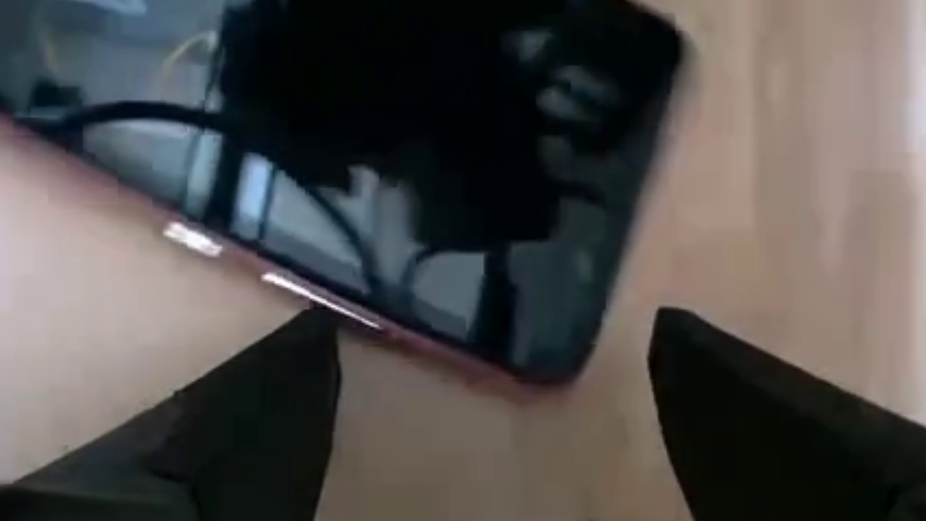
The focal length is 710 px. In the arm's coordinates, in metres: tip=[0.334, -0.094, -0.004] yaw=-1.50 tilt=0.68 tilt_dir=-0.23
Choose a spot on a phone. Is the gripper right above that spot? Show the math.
Phone: pixel (367, 129)
Where the gripper would land: (502, 343)
Error right in the picture: about -0.023 m
Error up in the picture: about 0.031 m
Picture right, in the arm's axes = (cos(yaw), sin(yaw)) = (cos(-1.50), sin(-1.50)) = (0.071, -0.997)
Picture up, in the arm's axes = (-sin(yaw), cos(yaw)) = (0.997, 0.071)
Move = error right * picture right + error up * picture up = -0.023 * (0.071, -0.997) + 0.031 * (0.997, 0.071) = (0.029, 0.025) m
Goal = tip + move = (0.334, -0.094) + (0.029, 0.025) = (0.363, -0.069) m
Length of the move = sqrt(0.029^2 + 0.025^2) = 0.038 m
Lined up (within 0.02 m)? 0.038 >= 0.02, so no
